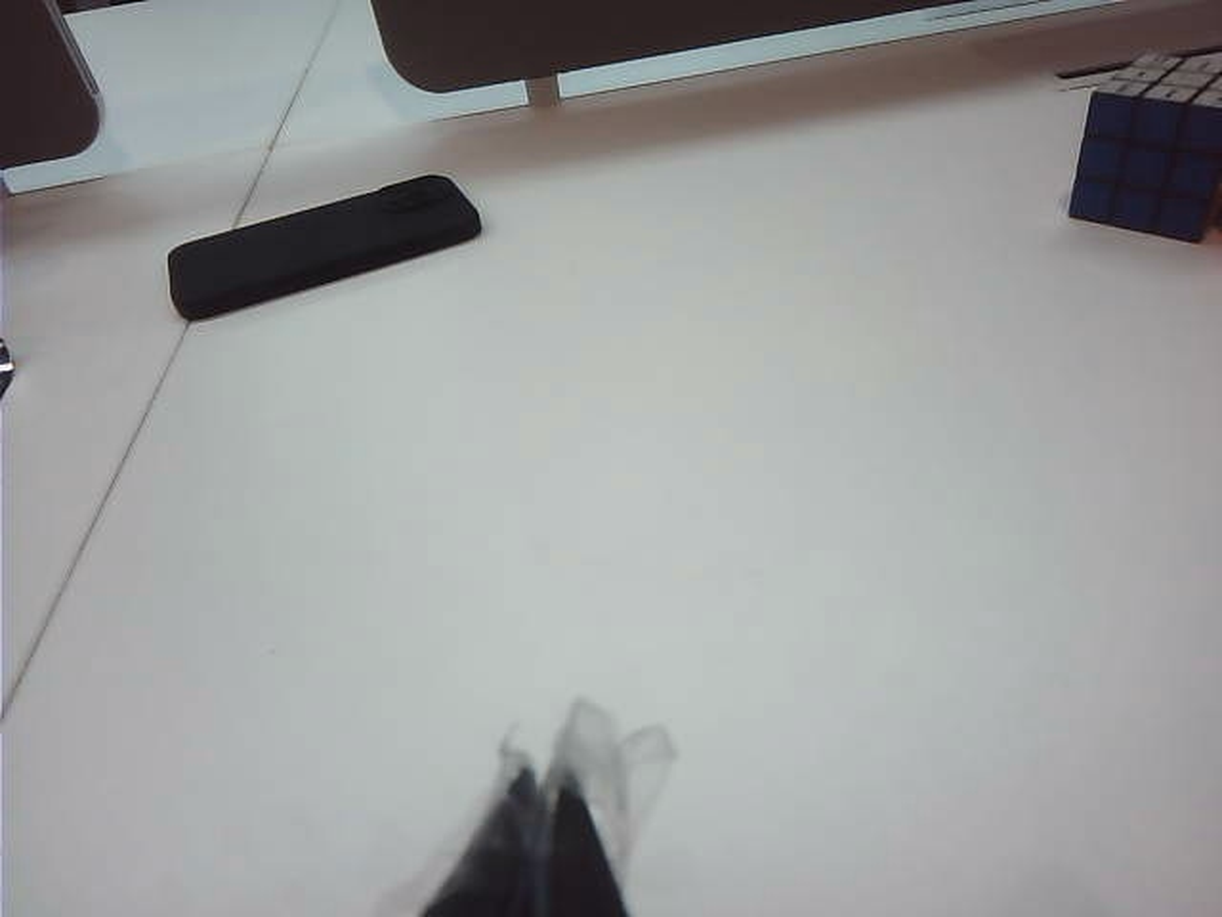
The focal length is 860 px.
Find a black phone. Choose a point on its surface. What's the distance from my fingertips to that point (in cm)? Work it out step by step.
Where the fingertips would meet: pixel (542, 808), depth ≈ 9.5 cm
Black phone: pixel (249, 266), depth ≈ 45.5 cm
Forward = object depth - fingertip depth = 45.5 - 9.5 = 36.0 cm
Right of the fingertips ≈ -18.8 cm
Down from the fingertips ≈ -13.9 cm
Distance = sqrt(forward^2 + right^2 + down^2) = sqrt(36.0^2 + (-18.8)^2 + (-13.9)^2) = 42.9 cm
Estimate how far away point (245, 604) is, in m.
0.28
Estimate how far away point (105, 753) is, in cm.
24.5
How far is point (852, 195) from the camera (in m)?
0.46
